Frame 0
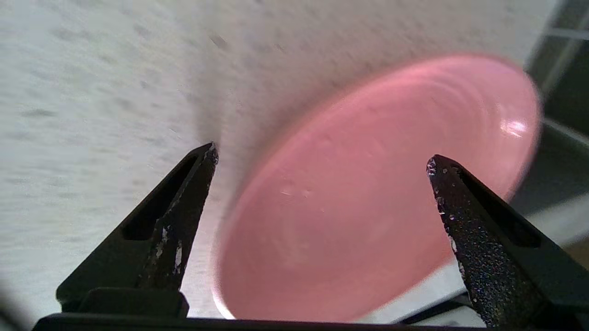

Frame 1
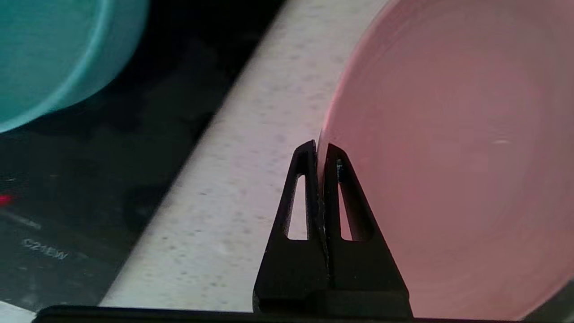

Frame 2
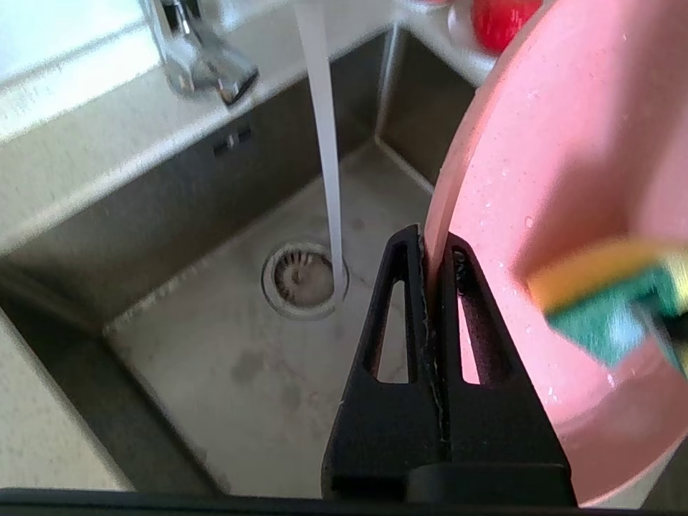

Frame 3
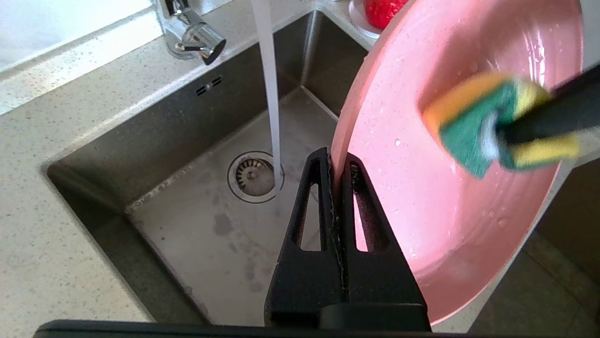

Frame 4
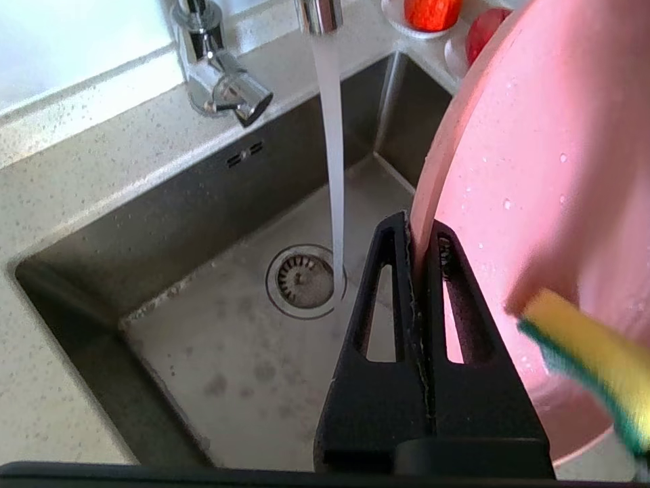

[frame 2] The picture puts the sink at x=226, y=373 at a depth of 59.4 cm.
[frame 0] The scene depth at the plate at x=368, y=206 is 18.4 cm.
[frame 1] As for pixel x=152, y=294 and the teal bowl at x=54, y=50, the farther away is pixel x=152, y=294.
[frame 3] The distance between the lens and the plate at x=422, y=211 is 22.1 cm.
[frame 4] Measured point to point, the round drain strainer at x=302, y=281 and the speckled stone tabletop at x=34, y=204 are 33.5 cm apart.
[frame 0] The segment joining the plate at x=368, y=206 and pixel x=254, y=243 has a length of 7.3 cm.
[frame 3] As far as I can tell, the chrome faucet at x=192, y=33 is 39.8 cm from the camera.
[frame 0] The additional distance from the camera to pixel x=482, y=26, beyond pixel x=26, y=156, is 4.6 cm.
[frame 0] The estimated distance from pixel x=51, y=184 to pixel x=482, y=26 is 19.7 cm.
